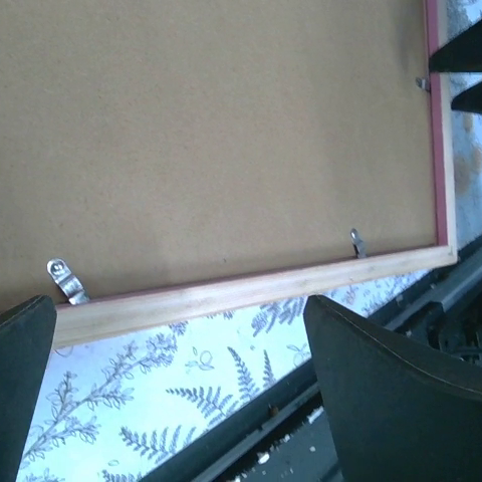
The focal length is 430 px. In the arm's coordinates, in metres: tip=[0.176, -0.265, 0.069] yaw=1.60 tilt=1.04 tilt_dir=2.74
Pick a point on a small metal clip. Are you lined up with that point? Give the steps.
Small metal clip: pixel (59, 271)
Going straight down, the gripper lands at: (107, 289)
Gap right in the image ~ -0.023 m
Gap up in the image ~ 0.009 m
Image right, in the arm's axes = (cos(yaw), sin(yaw)) = (cos(1.60), sin(1.60)) = (-0.029, 1.000)
Image up, in the arm's axes = (-sin(yaw), cos(yaw)) = (-1.000, -0.029)
Move = gap right * image right + gap up * image up = -0.023 * (-0.029, 1.000) + 0.009 * (-1.000, -0.029) = (-0.008, -0.023) m
Goal = tip + move = (0.176, -0.265) + (-0.008, -0.023) = (0.168, -0.288) m
Length of the move = sqrt((-0.008)**2 + (-0.023)**2) = 0.024 m
Lined up (within 0.02 m)? 0.024 >= 0.02, so no
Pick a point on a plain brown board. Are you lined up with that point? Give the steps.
Plain brown board: pixel (166, 143)
Going straight down, the gripper lands at: (107, 289)
Gap right in the image ~ 0.030 m
Gap up in the image ~ 0.072 m
Image right, in the arm's axes = (cos(yaw), sin(yaw)) = (cos(1.60), sin(1.60)) = (-0.029, 1.000)
Image up, in the arm's axes = (-sin(yaw), cos(yaw)) = (-1.000, -0.029)
Move = gap right * image right + gap up * image up = 0.030 * (-0.029, 1.000) + 0.072 * (-1.000, -0.029) = (-0.073, 0.028) m
Goal = tip + move = (0.176, -0.265) + (-0.073, 0.028) = (0.103, -0.237) m
Length of the move = sqrt((-0.073)**2 + 0.028**2) = 0.078 m
Lined up (within 0.02 m)? 0.078 >= 0.02, so no
